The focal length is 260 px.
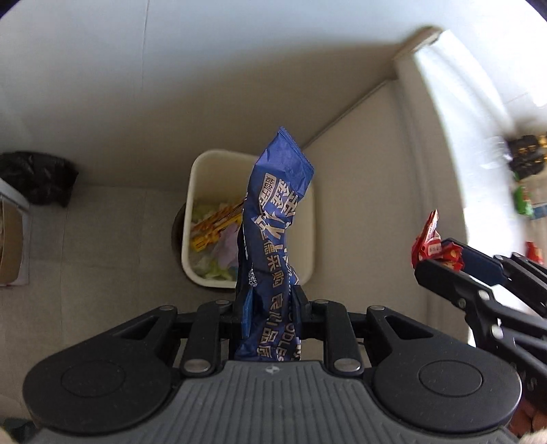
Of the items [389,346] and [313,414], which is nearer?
[313,414]

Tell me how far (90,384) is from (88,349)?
0.052 feet

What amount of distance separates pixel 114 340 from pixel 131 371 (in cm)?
1.6

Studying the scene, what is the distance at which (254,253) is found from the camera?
129mm

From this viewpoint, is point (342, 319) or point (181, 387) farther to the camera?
point (342, 319)

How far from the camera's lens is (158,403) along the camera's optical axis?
0.042 metres

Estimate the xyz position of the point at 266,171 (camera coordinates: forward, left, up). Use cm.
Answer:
(13.3, 0.3, 3.2)

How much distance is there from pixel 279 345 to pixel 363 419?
0.289 feet

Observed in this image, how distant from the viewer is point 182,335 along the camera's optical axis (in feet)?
0.286

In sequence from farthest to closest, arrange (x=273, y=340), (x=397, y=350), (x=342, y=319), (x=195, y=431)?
(x=273, y=340) > (x=342, y=319) > (x=397, y=350) > (x=195, y=431)

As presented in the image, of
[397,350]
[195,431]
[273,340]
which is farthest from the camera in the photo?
[273,340]

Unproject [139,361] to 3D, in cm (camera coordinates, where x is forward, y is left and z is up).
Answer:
(5.4, 3.5, -3.5)

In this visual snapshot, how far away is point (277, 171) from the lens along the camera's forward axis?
135 millimetres

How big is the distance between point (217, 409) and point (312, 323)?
0.063m

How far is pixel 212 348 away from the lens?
0.066m

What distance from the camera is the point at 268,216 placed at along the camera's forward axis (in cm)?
13.2

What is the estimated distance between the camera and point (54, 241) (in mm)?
617

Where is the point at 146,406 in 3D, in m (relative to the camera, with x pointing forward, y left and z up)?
(0.040, 0.027, -0.038)

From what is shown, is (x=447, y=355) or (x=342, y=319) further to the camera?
(x=342, y=319)

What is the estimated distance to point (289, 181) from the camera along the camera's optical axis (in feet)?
0.451

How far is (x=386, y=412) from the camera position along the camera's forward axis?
40 mm

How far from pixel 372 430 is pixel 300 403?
0.017m
